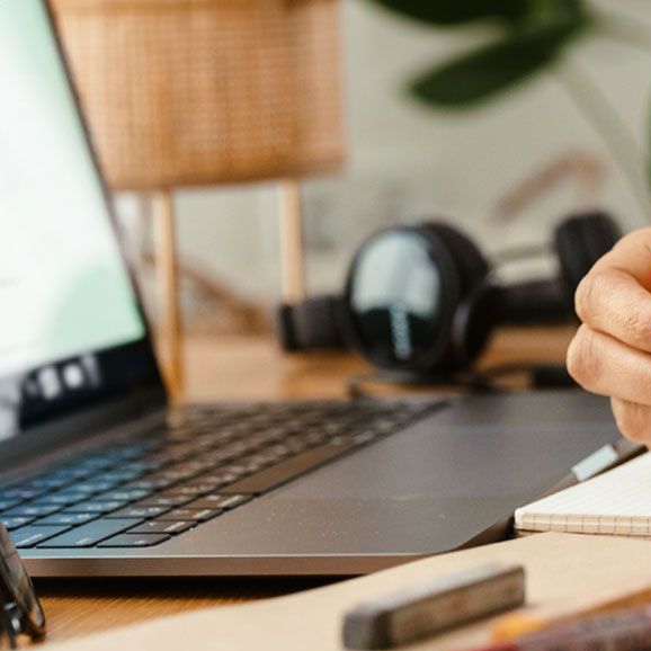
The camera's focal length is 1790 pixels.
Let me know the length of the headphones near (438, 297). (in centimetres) Roughly 18.4 centimetres at its longest.
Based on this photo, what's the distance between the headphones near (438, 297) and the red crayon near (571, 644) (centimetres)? That's roughly 50.7 centimetres.
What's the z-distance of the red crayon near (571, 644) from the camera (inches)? It's about 16.9 inches away.
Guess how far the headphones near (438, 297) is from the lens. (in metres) 0.919 metres from the camera.
